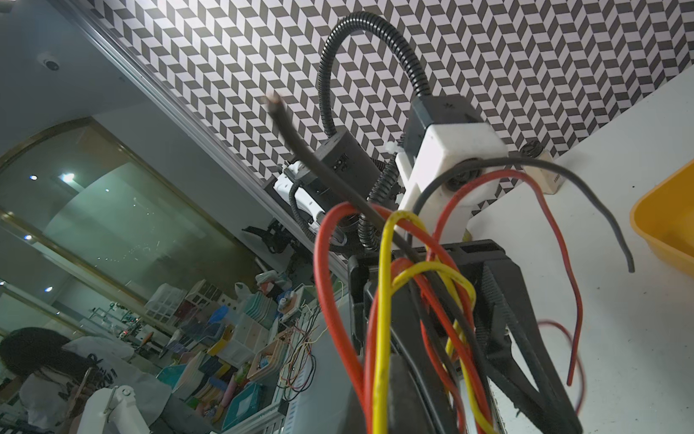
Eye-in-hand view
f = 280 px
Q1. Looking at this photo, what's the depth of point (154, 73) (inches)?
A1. 25.7 inches

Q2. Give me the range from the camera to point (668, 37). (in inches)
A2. 21.1 inches

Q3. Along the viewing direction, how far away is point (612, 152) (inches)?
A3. 21.3 inches

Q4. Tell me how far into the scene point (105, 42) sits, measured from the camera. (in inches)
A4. 24.2 inches

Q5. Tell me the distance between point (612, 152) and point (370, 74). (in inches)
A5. 20.8 inches

